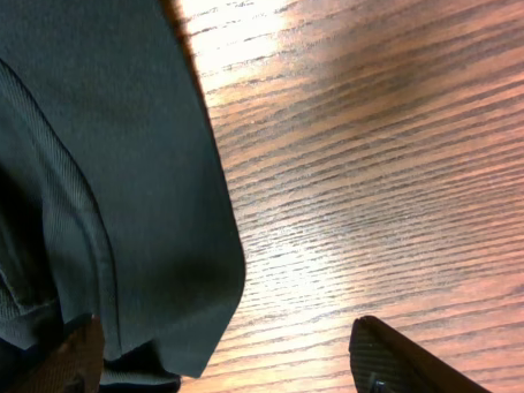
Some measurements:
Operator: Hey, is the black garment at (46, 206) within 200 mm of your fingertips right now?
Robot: yes
